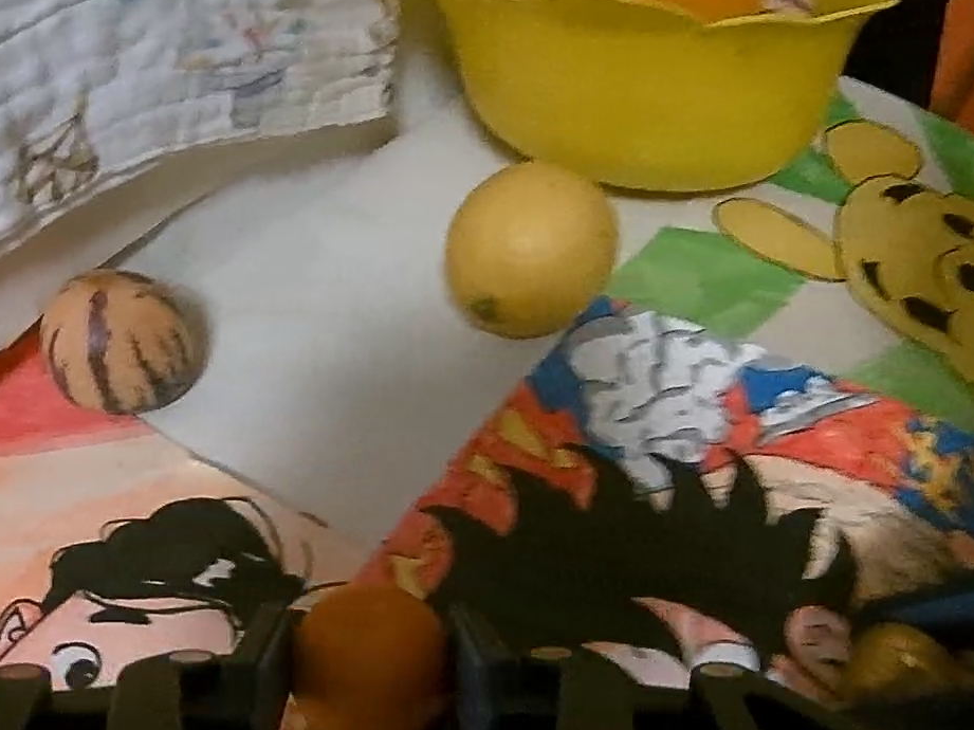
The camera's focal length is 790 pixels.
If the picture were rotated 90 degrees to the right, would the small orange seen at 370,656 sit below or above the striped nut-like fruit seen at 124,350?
Below
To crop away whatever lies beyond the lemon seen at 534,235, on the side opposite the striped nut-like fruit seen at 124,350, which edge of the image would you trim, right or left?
Right
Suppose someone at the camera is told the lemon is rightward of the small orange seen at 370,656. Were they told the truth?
Yes
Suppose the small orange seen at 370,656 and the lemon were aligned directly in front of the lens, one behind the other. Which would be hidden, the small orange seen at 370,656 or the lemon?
The lemon
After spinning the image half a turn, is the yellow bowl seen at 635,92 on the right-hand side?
No
